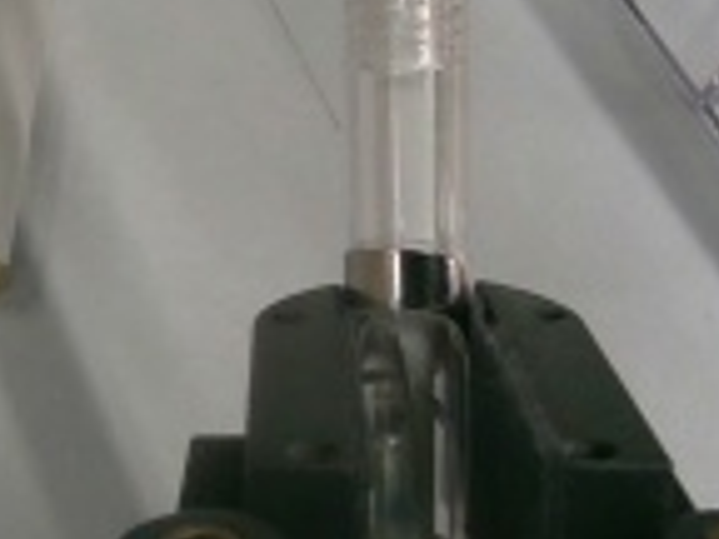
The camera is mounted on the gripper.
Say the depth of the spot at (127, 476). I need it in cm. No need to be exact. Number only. 15
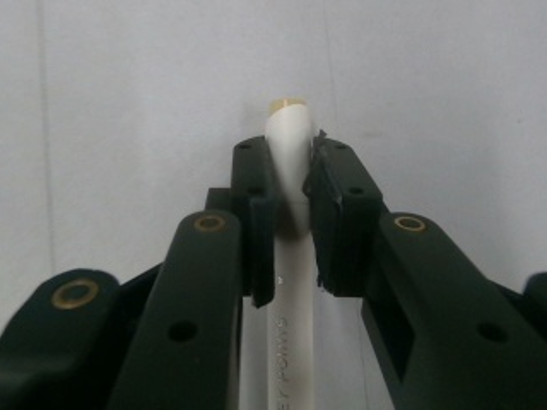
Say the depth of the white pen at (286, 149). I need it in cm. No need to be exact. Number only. 10
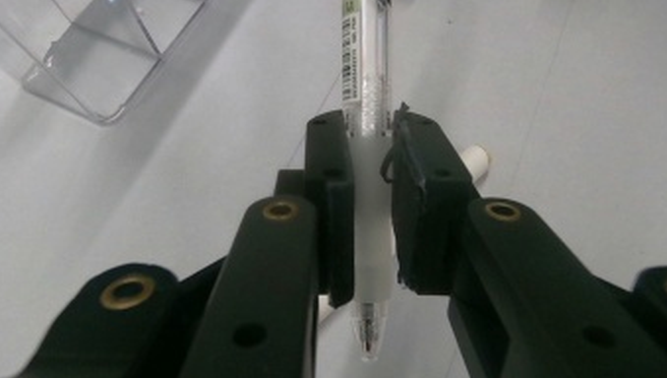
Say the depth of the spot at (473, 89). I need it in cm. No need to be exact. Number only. 20
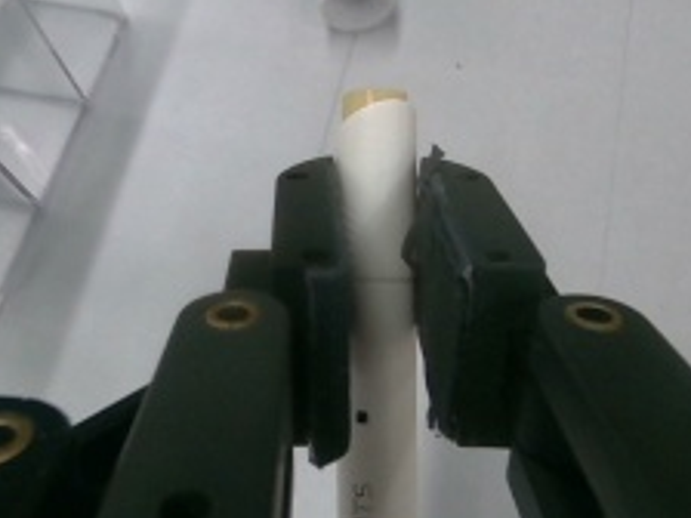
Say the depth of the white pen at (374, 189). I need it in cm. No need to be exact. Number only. 9
